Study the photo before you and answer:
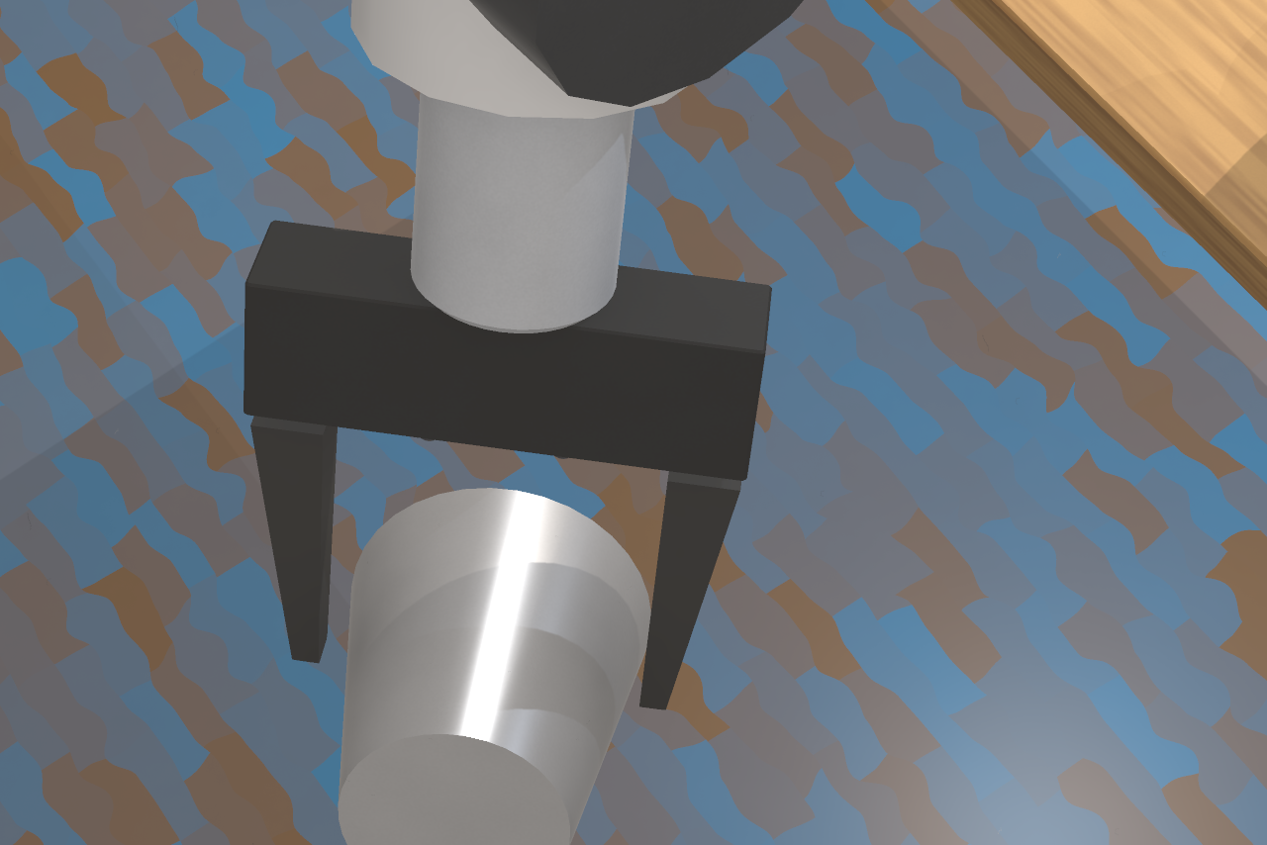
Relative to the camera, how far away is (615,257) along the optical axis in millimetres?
635

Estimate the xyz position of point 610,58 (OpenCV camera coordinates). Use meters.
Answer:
(-0.005, -0.077, 0.555)

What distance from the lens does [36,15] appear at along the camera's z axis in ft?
7.179

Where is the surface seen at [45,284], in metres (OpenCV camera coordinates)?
(-0.462, -0.108, 2.061)

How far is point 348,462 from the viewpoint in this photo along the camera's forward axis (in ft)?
6.433

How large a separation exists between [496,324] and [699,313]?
0.053 meters

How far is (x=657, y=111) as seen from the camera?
2084 mm

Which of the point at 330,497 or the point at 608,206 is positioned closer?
the point at 608,206

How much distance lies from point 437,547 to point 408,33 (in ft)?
0.633

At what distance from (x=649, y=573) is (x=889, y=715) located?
20.4cm

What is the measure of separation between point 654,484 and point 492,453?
0.125 m

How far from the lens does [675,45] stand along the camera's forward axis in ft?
1.867

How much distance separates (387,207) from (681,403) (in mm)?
1445

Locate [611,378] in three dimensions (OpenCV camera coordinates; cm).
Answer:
(-0.5, -1.1, 64.2)

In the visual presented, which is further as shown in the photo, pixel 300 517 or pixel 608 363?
pixel 300 517

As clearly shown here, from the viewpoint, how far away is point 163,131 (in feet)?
6.955

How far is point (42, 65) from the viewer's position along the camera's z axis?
2.163m

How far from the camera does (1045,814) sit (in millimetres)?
1783

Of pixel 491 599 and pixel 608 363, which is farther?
pixel 491 599

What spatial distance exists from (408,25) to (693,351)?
0.113m

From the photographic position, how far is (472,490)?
29.14 inches
